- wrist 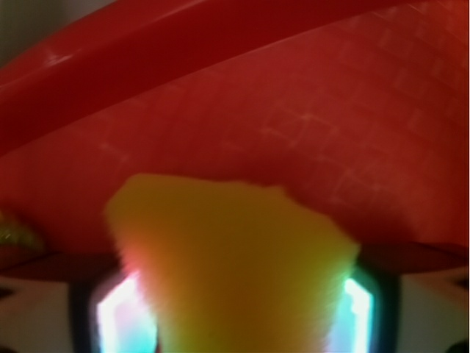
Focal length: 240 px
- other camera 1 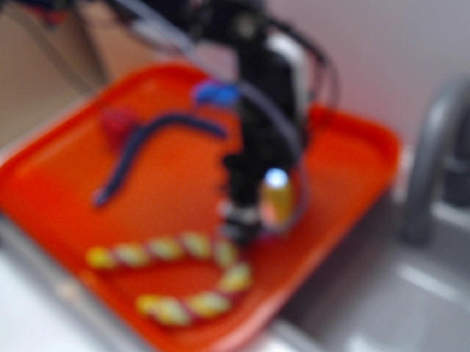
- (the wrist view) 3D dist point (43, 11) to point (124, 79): 4.3 centimetres.
